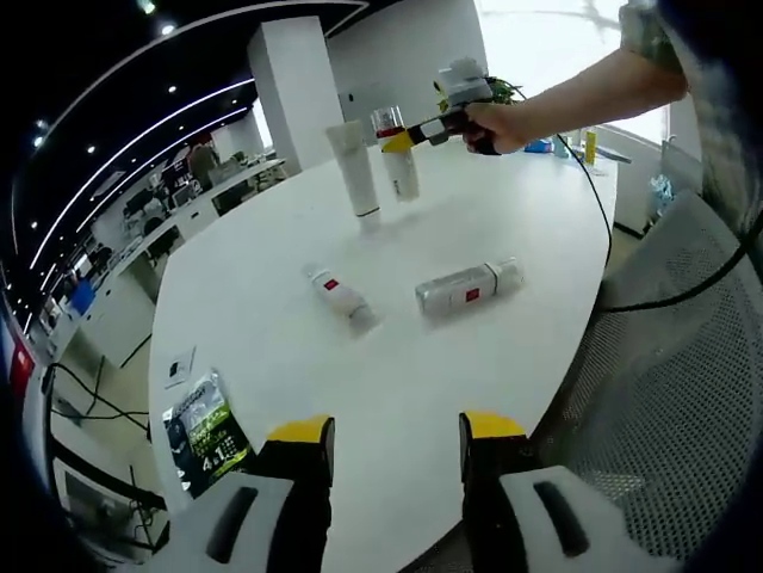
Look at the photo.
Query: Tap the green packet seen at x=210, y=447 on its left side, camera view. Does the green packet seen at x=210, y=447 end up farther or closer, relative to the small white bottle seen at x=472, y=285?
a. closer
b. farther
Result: a.
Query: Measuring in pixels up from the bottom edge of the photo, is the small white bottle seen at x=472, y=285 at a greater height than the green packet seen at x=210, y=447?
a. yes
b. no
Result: a.
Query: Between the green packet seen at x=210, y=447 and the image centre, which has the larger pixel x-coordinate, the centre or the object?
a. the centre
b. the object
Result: a.
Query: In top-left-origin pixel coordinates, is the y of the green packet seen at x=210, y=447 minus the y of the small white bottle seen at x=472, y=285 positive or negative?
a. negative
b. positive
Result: b.
